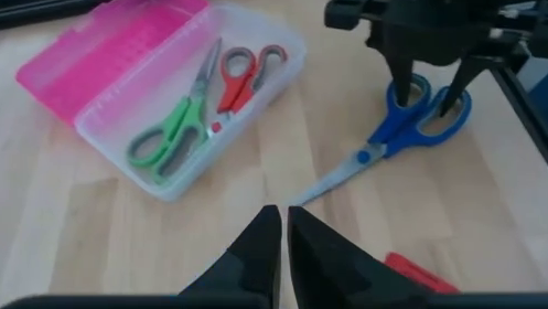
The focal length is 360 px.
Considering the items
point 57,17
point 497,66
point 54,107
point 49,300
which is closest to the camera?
point 49,300

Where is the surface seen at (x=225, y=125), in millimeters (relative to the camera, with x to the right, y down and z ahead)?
(-43, -25, 311)

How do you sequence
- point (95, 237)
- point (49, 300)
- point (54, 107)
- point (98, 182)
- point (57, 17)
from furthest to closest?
point (57, 17) → point (54, 107) → point (98, 182) → point (95, 237) → point (49, 300)

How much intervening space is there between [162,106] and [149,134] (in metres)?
0.038

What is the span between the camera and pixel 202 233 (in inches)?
11.56

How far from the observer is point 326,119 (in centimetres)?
34.6

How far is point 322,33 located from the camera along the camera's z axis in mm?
413

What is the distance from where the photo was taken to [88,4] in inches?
18.91

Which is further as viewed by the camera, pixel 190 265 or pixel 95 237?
pixel 95 237

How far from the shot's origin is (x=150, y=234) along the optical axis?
0.976ft

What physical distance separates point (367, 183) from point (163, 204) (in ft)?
0.584

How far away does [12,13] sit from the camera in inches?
19.04

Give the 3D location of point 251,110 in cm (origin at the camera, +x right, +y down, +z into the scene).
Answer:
(-2.0, -3.9, 32.5)

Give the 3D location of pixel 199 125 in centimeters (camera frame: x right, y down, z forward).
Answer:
(-7.2, -2.8, 33.8)

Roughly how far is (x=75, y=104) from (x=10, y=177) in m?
0.100

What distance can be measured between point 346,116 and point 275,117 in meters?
0.068

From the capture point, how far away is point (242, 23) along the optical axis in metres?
0.405

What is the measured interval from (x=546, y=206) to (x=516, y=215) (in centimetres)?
2.3

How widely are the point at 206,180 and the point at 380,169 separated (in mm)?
153

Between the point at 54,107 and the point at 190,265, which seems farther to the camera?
the point at 54,107

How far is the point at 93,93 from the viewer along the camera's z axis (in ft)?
1.285

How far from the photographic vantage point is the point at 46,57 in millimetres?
402

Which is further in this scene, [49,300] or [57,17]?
[57,17]
